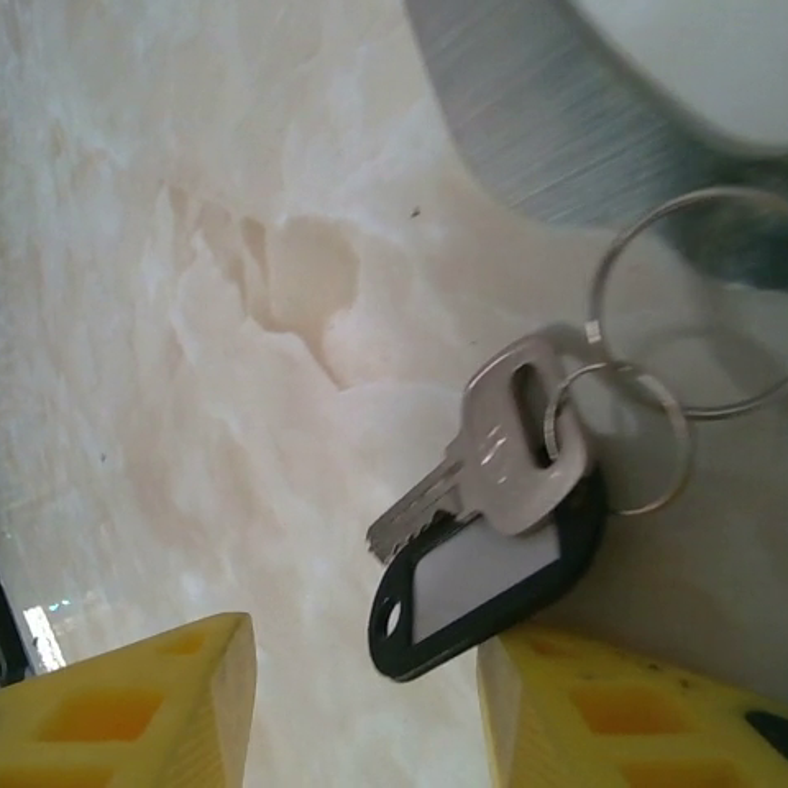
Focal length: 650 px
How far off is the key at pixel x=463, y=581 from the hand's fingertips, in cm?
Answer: 1.9 cm
